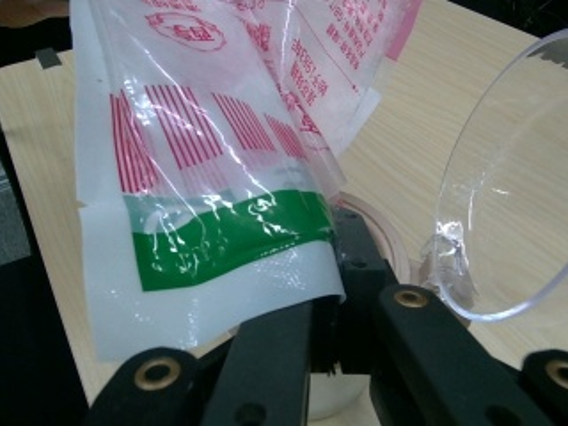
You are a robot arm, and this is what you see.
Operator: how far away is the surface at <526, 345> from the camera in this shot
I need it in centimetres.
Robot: It's 22.1 centimetres away.
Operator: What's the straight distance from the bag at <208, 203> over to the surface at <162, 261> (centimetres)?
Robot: About 1.6 centimetres, straight-line.
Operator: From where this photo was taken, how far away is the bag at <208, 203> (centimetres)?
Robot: 8.8 centimetres or so.
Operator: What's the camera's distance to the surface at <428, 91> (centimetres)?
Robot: Approximately 40.1 centimetres.
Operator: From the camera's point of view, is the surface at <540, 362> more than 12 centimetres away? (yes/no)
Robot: no
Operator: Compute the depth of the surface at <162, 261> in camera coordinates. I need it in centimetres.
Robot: 8.5 centimetres or so.
